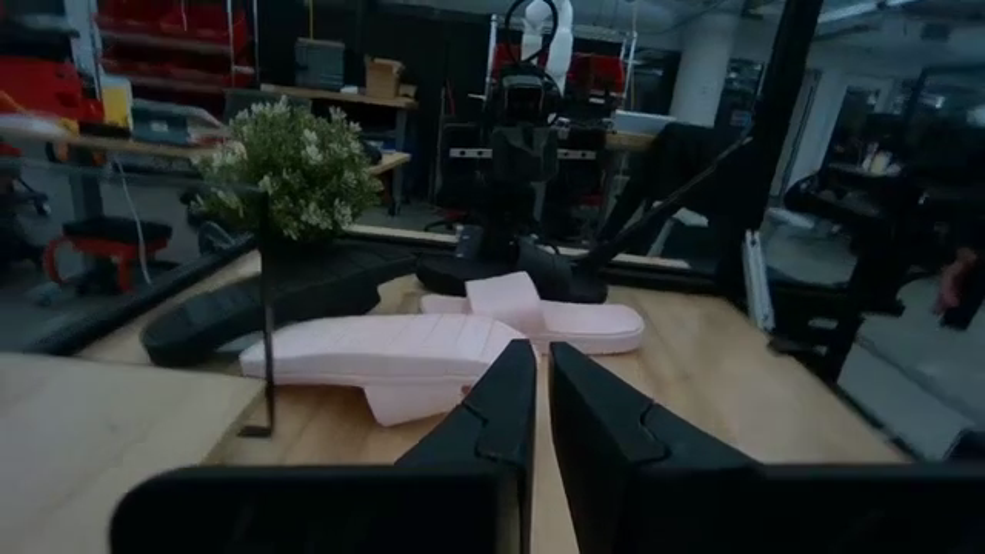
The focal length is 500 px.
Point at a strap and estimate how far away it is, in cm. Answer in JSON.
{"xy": [504, 299], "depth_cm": 52.9}
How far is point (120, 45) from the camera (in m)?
4.380
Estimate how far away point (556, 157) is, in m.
0.575
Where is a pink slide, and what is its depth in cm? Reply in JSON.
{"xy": [601, 328], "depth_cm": 54.5}
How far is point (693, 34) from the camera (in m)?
4.863
